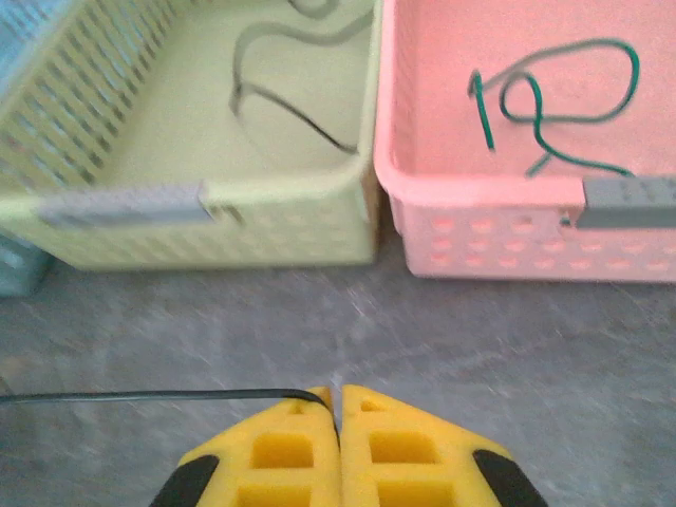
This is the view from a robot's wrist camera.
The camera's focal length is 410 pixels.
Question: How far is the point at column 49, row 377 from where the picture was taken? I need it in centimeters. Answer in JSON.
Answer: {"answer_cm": 22.7}

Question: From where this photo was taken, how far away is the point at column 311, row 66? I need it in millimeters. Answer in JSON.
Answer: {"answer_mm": 316}

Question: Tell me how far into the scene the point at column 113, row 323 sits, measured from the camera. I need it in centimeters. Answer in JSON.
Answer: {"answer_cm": 23.6}

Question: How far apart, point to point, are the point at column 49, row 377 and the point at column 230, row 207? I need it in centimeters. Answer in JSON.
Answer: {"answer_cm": 15.7}

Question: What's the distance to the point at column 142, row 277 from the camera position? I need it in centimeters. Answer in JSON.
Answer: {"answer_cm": 24.9}

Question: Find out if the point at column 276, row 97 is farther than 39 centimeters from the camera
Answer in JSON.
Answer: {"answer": false}

